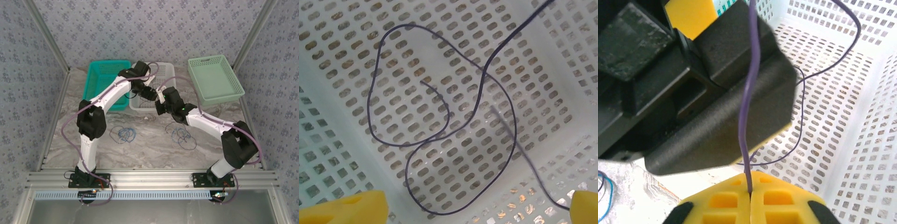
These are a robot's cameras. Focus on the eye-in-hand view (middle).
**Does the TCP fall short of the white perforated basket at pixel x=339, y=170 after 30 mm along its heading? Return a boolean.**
true

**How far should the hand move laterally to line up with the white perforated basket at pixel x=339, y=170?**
left 4.0 in

